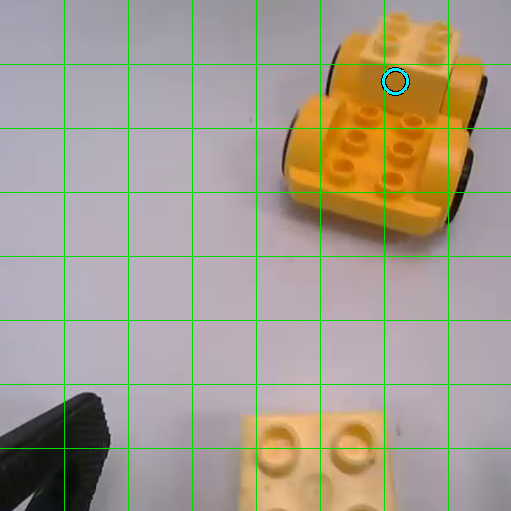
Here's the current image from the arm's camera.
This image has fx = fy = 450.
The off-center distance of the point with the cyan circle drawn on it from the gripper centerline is 0.026 m to the right.
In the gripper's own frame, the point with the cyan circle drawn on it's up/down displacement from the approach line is 0.056 m up.
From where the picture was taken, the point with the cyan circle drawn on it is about 0.166 m away.
